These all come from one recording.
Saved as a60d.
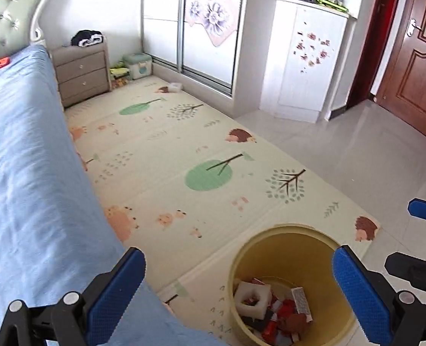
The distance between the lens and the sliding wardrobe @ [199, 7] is 116.9 centimeters.
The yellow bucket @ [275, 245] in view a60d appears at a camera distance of 51.2 centimeters.
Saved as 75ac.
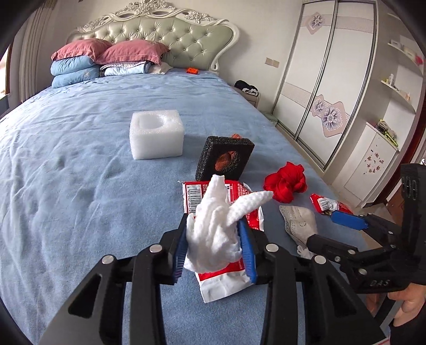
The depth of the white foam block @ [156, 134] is 22.1 centimeters.
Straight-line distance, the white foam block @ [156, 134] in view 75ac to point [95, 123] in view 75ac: 24.5 centimeters.
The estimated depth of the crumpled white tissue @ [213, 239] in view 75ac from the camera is 10.0 centimeters.
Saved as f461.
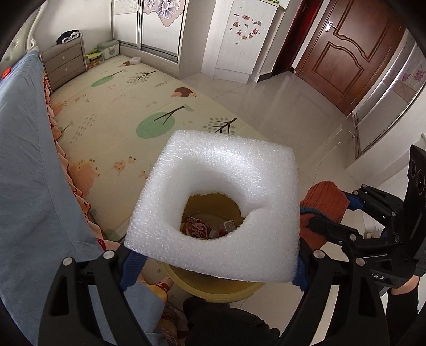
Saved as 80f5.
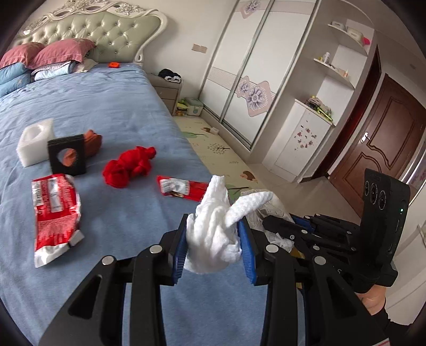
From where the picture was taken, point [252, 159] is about 150.9 centimeters away.
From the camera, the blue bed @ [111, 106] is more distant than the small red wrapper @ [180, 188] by 17.8 centimeters.
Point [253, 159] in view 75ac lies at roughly 30.6 centimeters from the camera.
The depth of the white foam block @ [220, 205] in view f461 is 53.6 centimeters.
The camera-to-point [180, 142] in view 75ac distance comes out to 24.4 centimeters.
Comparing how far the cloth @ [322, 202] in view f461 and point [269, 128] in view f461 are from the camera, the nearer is the cloth @ [322, 202] in view f461.
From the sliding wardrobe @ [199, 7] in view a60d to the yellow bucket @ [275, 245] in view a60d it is 138.1 centimeters.
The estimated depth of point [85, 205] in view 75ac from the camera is 15.1 centimeters.
